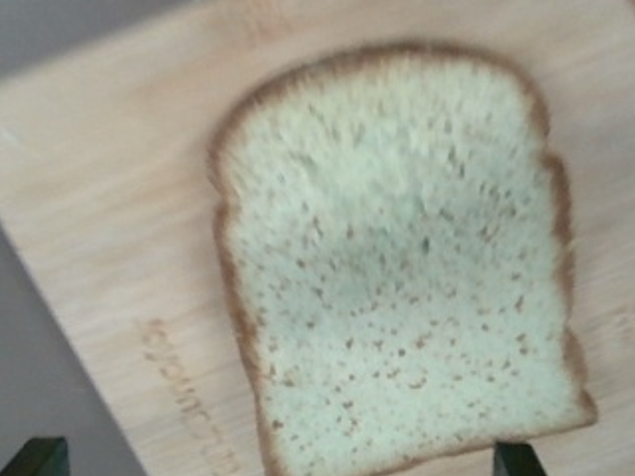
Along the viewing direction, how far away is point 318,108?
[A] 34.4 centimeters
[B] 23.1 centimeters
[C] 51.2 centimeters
B
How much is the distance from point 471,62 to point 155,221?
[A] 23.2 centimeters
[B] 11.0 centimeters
B
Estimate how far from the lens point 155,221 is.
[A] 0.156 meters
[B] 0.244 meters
B
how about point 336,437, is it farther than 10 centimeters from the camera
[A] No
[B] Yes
B
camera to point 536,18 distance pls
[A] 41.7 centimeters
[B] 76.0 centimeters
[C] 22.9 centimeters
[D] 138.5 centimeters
C
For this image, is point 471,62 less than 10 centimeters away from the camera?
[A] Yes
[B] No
B
